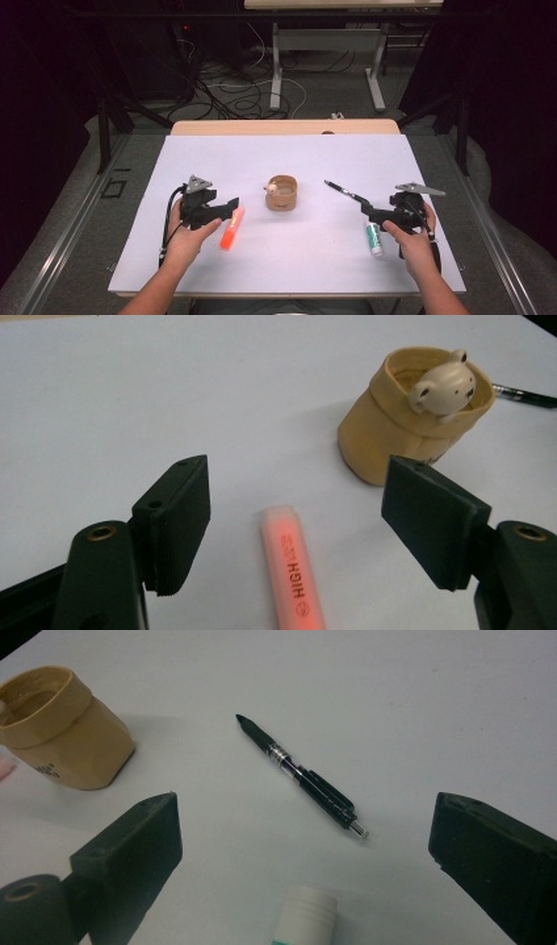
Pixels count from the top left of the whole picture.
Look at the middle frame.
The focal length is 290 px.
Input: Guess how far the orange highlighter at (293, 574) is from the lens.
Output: approximately 0.166 metres
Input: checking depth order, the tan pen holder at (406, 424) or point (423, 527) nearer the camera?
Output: point (423, 527)
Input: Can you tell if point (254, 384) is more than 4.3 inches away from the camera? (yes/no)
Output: yes
